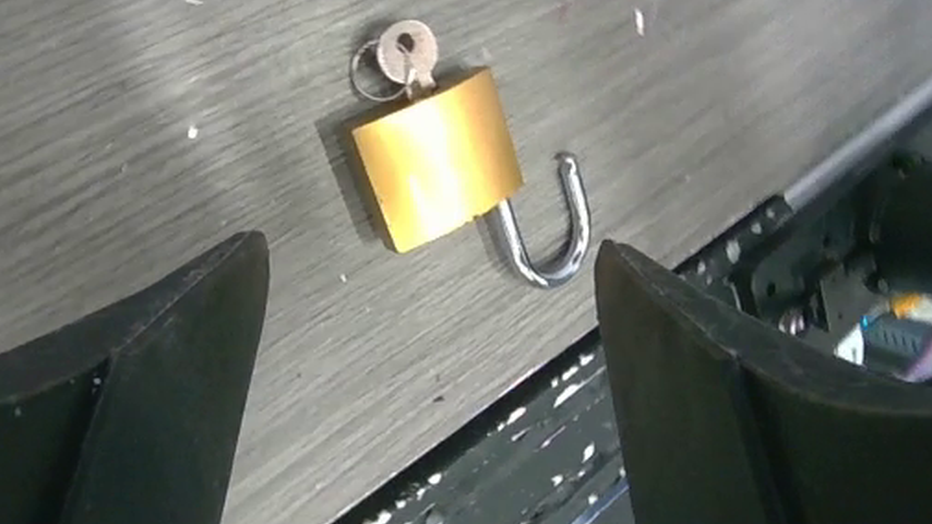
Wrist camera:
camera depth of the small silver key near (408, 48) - 20.7 cm
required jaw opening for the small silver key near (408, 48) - 1.8 cm
